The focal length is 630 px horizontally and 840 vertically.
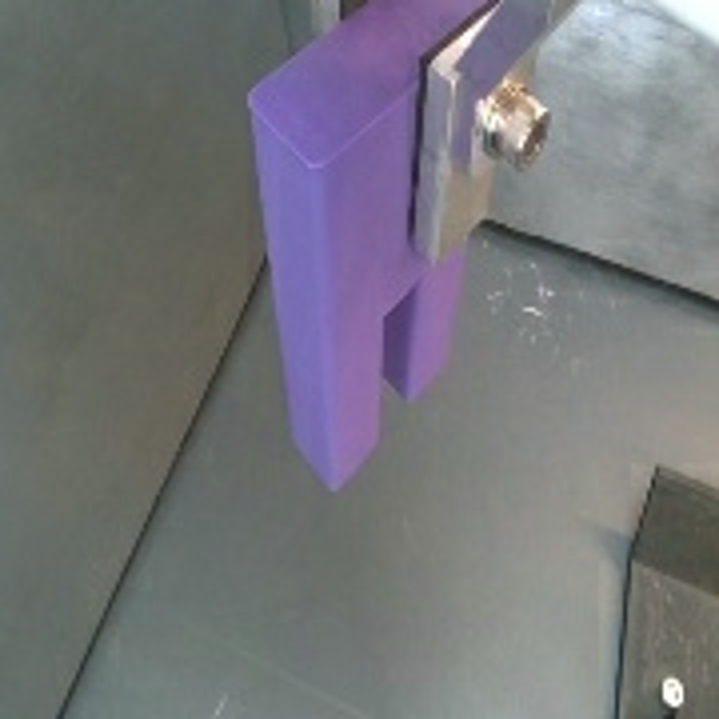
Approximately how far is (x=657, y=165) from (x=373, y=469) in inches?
9.18

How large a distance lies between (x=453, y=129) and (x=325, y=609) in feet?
0.802

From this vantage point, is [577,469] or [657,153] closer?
[577,469]

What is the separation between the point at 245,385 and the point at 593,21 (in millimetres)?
281

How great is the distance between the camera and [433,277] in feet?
0.607

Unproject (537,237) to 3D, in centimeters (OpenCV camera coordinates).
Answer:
(12.4, -6.4, 43.1)

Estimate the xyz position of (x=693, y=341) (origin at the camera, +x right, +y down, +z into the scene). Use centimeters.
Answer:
(21.4, -0.9, 39.7)

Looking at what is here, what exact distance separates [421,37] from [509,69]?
0.076 ft

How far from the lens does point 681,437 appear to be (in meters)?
0.370

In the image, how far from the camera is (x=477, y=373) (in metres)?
0.388

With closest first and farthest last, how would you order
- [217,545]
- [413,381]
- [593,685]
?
[413,381] < [593,685] < [217,545]

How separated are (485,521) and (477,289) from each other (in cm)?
12.1

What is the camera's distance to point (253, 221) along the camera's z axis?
410 millimetres

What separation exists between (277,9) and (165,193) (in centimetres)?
14.9

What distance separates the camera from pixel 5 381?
295 millimetres

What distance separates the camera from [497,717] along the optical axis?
31.0 centimetres

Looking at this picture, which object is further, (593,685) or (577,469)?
(577,469)

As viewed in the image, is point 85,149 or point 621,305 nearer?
point 85,149

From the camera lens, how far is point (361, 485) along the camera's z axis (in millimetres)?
359

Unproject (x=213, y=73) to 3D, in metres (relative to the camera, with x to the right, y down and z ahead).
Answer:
(-0.094, -0.138, 0.395)

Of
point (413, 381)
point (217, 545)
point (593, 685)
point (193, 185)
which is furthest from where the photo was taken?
point (193, 185)

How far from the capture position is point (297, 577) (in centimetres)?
33.8

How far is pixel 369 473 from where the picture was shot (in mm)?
362
